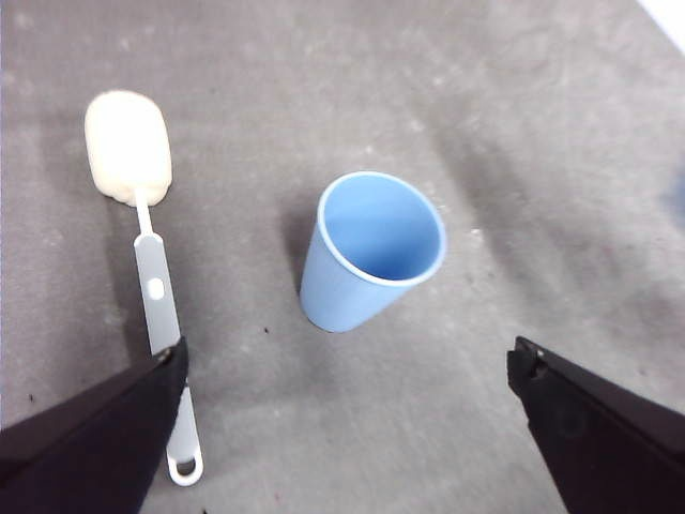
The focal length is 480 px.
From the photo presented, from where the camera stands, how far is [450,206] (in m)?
0.481

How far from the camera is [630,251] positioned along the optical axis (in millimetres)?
531

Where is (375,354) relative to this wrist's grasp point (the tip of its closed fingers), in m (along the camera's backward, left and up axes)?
(-0.239, -0.019, -0.048)

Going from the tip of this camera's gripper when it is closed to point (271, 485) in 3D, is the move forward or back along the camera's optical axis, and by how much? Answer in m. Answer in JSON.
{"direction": "forward", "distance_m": 0.171}

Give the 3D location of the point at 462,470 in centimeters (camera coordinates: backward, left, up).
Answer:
(-34.9, -8.0, -15.2)

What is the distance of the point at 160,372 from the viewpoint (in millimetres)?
112

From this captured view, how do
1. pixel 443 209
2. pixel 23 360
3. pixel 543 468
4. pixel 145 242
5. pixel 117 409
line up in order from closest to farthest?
pixel 117 409
pixel 23 360
pixel 145 242
pixel 543 468
pixel 443 209

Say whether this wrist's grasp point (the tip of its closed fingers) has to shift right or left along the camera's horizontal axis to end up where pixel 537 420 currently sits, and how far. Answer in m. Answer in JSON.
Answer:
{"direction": "right", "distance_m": 0.045}

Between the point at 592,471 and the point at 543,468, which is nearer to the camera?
the point at 592,471

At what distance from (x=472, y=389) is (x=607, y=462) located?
30.2cm

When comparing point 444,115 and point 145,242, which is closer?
point 145,242

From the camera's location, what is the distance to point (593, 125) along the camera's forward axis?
0.635 meters

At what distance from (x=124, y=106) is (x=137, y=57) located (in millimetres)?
129

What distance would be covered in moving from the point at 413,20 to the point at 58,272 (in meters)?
0.513

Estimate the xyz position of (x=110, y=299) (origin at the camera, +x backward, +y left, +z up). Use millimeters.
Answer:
(-330, 162, -28)

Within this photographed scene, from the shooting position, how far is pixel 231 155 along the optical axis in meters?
0.425

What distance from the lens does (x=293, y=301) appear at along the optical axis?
0.373 metres

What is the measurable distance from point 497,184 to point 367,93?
170mm

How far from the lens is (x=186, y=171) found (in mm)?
402

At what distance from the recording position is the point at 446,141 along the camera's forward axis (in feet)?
1.733

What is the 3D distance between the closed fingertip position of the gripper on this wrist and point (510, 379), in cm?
5.3

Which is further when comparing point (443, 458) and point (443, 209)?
point (443, 209)

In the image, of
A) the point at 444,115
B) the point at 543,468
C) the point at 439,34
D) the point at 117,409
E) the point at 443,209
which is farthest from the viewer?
the point at 439,34

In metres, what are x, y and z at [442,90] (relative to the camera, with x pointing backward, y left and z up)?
(-0.571, -0.108, 0.196)

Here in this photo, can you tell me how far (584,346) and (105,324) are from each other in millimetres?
395

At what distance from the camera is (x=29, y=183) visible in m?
0.354

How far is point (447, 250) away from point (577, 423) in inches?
13.92
